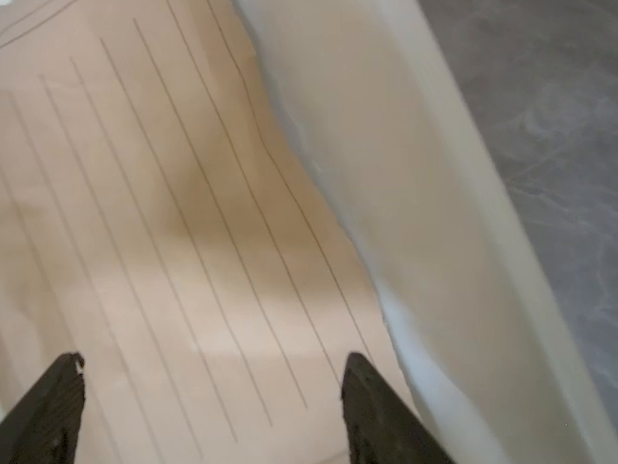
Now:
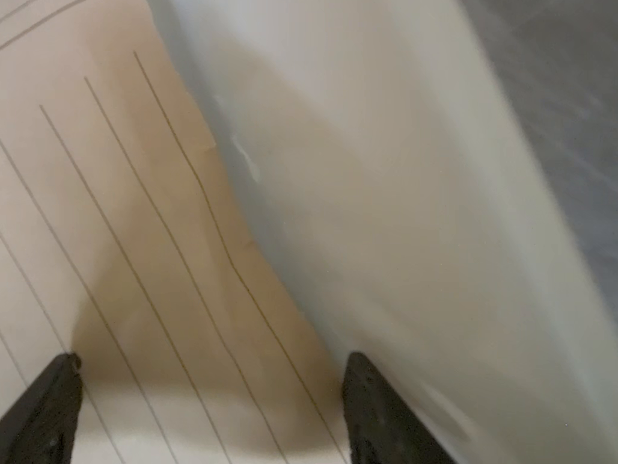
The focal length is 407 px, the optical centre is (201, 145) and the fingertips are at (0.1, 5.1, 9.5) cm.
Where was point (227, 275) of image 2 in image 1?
[259, 149]
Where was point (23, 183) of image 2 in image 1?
[117, 76]
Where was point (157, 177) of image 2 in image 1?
[212, 71]
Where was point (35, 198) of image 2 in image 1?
[125, 87]
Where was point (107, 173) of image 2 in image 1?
[176, 69]
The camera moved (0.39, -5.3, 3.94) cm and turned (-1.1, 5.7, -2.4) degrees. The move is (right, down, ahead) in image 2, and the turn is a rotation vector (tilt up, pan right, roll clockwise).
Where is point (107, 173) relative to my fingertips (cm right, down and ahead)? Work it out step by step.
Same point in image 1: (176, 69)
Lens distortion: small, but non-square pixels can throw off triangulation
Depth ≈ 10.3 cm
Right of the camera = (x − centre x) × depth ÷ focal length = (107 − 201) × 10.3 ÷ 407 = -2.4 cm
Down from the camera = (y − centre y) × depth ÷ focal length = (173 − 145) × 10.3 ÷ 407 = 0.7 cm
From the fingertips = (right, down, depth) − fingertips = (-2.4, 0.7, 10.3) − (0.1, 5.1, 9.5) = (-2.5, -4.4, 0.8) cm
If I closed now, would that point be between the fingertips? no
